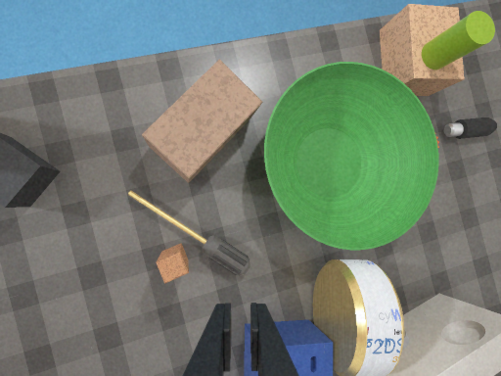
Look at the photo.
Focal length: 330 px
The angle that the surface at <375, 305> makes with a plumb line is 63 deg.
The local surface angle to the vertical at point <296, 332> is 0 deg.
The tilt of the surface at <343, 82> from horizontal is 54 deg.
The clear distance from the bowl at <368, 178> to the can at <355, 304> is 1.0 centimeters.
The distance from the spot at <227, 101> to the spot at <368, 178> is 15.0 centimeters.
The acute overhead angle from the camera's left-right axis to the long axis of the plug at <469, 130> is 7 deg.
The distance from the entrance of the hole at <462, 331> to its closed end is 0.7 centimeters.
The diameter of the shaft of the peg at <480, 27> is 2.5 centimeters.
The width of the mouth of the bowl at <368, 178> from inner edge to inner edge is 14.3 centimeters.
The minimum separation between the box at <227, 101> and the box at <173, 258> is 5.0 centimeters.
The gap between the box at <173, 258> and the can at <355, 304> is 11.1 centimeters.
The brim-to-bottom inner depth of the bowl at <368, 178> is 4.8 centimeters.
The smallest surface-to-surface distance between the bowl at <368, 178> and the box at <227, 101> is 1.0 centimeters.
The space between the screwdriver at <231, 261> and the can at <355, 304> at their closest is 6.0 centimeters.
